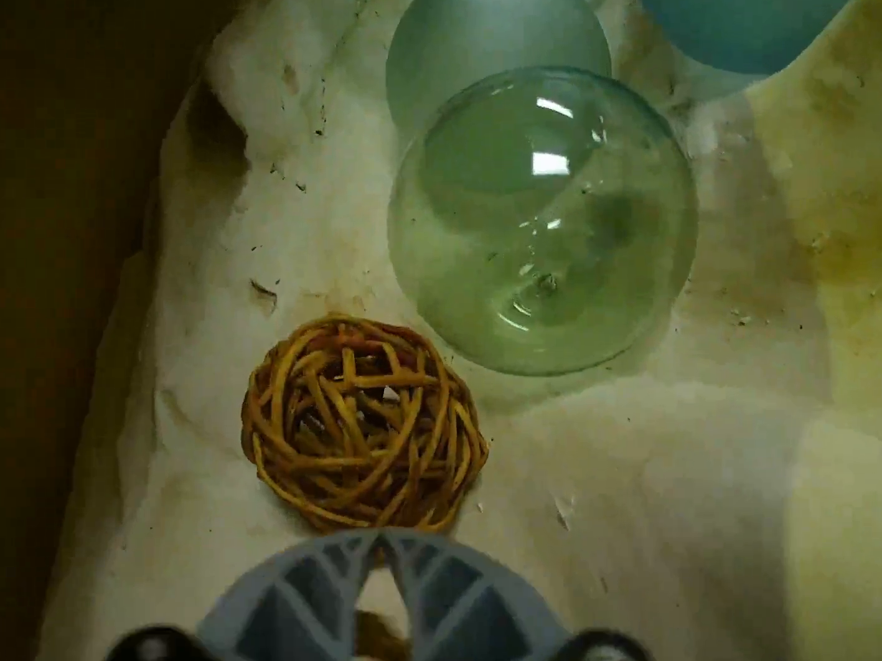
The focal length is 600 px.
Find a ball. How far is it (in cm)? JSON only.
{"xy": [541, 202], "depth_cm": 18.2}
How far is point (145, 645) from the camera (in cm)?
7.8
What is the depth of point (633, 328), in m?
0.203
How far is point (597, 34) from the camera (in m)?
0.252
